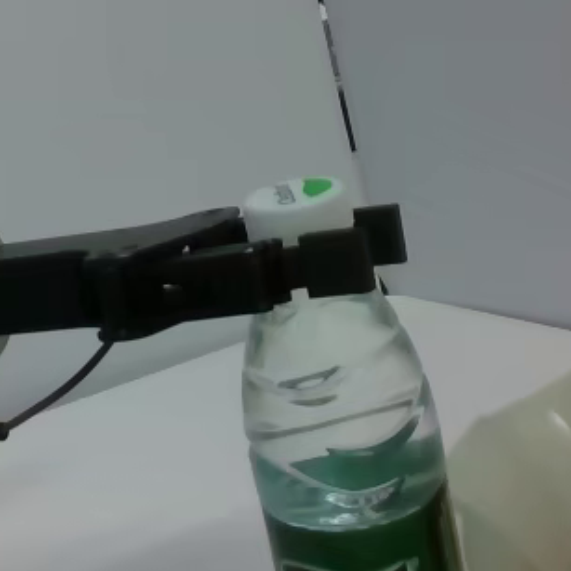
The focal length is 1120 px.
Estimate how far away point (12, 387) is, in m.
0.833
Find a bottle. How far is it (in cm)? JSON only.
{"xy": [343, 430], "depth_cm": 34.9}
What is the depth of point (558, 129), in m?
0.687
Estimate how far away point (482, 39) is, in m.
0.728
